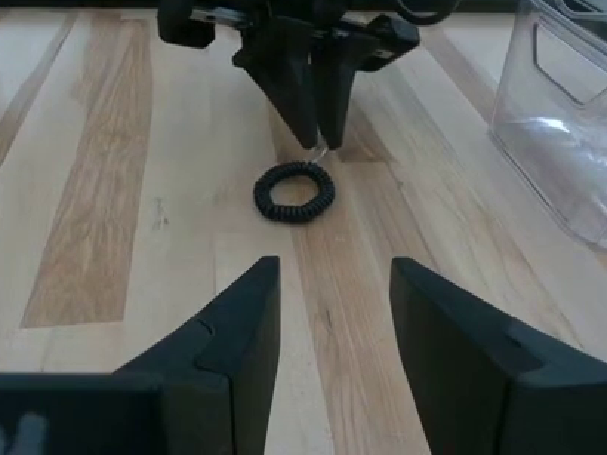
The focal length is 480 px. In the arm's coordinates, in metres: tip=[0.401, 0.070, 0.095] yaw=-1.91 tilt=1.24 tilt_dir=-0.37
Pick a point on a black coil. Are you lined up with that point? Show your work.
Black coil: at (292, 191)
Spot straight below the gripper: below the image
Offset right in the image ≈ -0.002 m
Offset up in the image ≈ 0.160 m
Image right, in the arm's axes = (cos(yaw), sin(yaw)) = (cos(-1.91), sin(-1.91)) = (-0.333, -0.943)
Image up, in the arm's axes = (-sin(yaw), cos(yaw)) = (0.943, -0.333)
Move = offset right × image right + offset up × image up = -0.002 × (-0.333, -0.943) + 0.160 × (0.943, -0.333) = (0.152, -0.051) m
Target = tip + move = (0.401, 0.070) + (0.152, -0.051) = (0.553, 0.019) m
Distance to move = √(0.152² + (-0.051)²) = 0.160 m
Lined up (within 0.02 m)? 0.160 ≥ 0.02, so no
